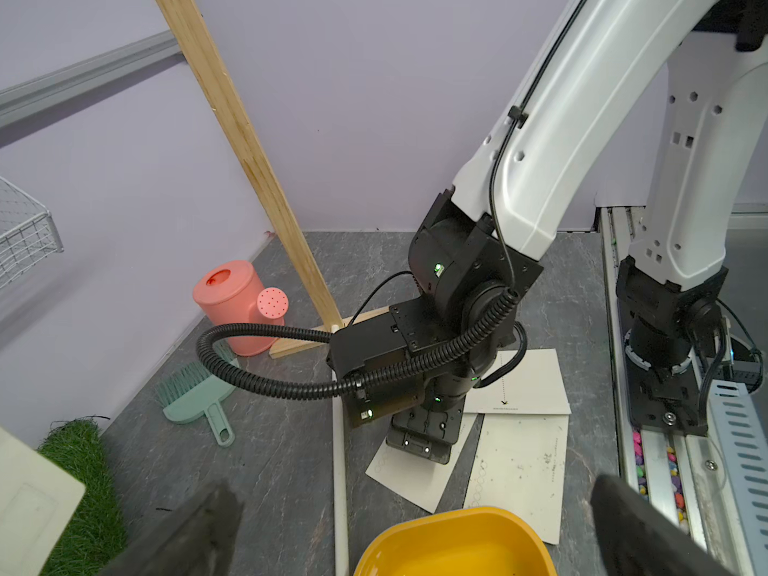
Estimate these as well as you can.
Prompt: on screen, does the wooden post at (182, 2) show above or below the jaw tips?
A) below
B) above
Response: B)

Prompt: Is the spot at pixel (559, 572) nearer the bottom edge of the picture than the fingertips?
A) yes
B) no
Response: A)

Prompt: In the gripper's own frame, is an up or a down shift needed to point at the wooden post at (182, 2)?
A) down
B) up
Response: B)

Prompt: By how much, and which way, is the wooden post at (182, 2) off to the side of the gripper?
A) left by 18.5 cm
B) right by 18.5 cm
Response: A)

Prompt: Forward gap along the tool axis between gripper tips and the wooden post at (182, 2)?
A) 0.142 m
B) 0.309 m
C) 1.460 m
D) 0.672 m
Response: B)

